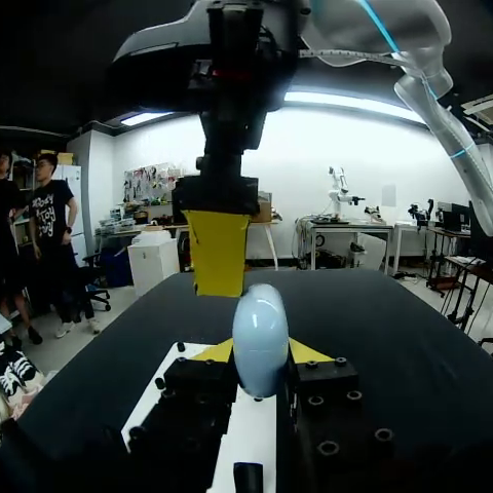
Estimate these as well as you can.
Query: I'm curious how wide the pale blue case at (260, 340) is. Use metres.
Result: Approximately 0.024 m
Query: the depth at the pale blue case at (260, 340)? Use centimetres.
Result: Approximately 8.7 cm
